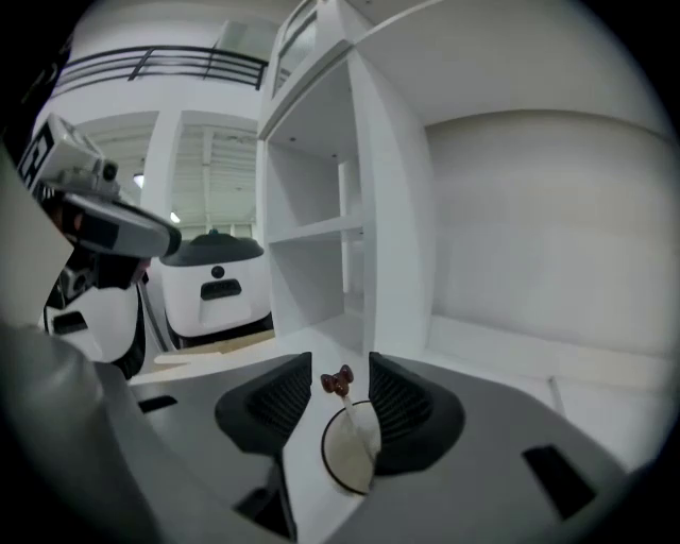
pixel (455, 334) camera range (centimetres) ... 27.6
closer: pixel (202, 185) or pixel (414, 339) ... pixel (414, 339)
depth to pixel (264, 174) (centimetres) ... 29.8
